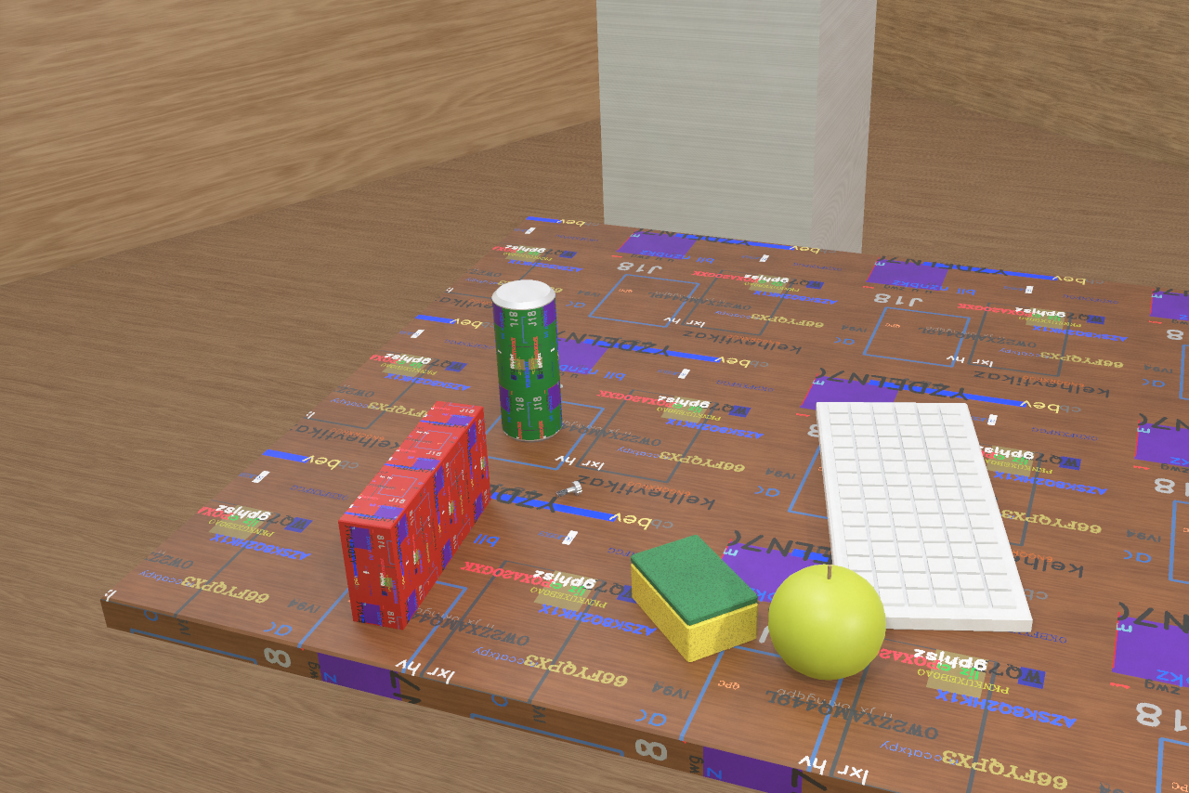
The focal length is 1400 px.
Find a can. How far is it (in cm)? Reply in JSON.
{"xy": [528, 360], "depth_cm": 116.5}
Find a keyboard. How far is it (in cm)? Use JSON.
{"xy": [919, 515], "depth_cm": 106.0}
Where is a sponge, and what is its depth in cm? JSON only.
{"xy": [694, 597], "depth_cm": 94.7}
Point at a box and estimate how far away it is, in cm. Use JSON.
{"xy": [415, 514], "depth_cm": 98.5}
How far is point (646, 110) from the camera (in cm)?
244.1
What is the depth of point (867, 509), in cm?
107.0
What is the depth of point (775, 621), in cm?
91.0
